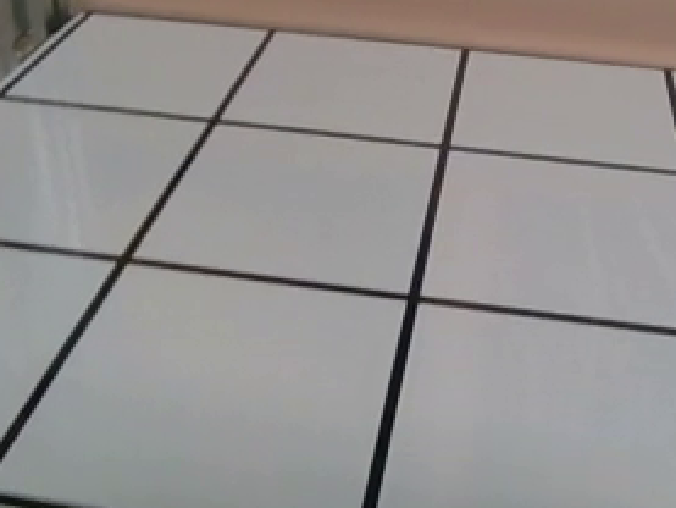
<question>If you measured from the camera, would the bare table at (567, 413) or point (30, 230) be closer? Tell me briefly.</question>
<answer>The bare table at (567, 413) is the nearer one.</answer>
<question>Estimate the distance between the camera and point (18, 267). Round it. Tell me briefly.</question>
<answer>I'd estimate 33 cm.</answer>
<question>Which one is closer up, point (233, 389) or point (550, 186)? Tell me briefly.</question>
<answer>Point (233, 389), by the look of it.</answer>
<question>what is distance of point (240, 264) to the camera
Round it. Tell me briefly.</question>
<answer>It's roughly 34 cm from the lens.</answer>
<question>From point (291, 333), how far is the bare table at (567, 413)? Round it. Tell me briefly.</question>
<answer>~9 cm</answer>
<question>How far back from the lens is point (291, 333)? Round it. Tell me briefly.</question>
<answer>The camera is 31 cm from point (291, 333).</answer>
